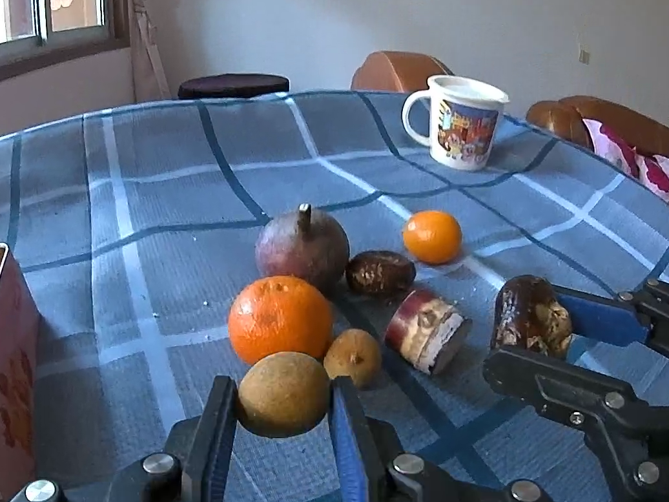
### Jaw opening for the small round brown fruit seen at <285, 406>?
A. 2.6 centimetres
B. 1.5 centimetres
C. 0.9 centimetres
A

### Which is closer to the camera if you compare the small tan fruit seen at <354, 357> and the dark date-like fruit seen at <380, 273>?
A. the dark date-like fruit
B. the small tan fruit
B

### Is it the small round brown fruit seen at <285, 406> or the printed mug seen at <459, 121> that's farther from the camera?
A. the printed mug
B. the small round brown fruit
A

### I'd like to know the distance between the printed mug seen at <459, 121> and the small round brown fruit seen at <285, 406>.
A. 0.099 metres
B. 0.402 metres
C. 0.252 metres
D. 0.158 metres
B

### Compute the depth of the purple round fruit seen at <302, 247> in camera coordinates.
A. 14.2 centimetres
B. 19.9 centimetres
B

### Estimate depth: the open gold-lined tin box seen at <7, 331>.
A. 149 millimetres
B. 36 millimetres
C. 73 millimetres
A

